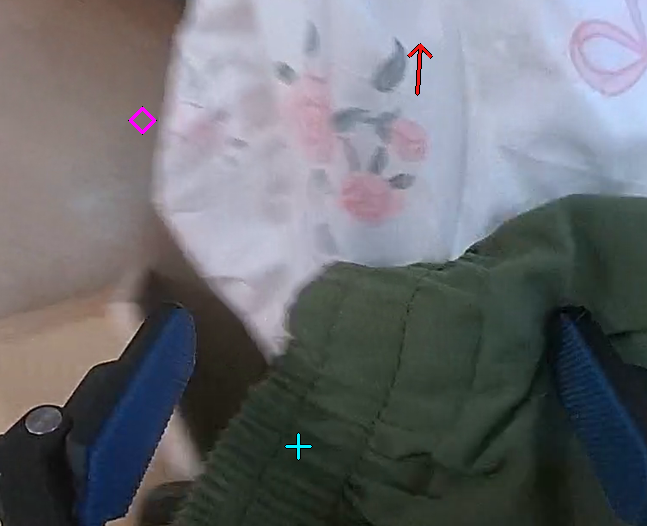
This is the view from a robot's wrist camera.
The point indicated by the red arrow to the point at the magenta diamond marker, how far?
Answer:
0.429m
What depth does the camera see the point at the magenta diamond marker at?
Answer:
0.484m
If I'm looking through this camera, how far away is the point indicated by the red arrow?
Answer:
0.115m
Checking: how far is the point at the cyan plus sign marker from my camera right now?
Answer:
0.108m
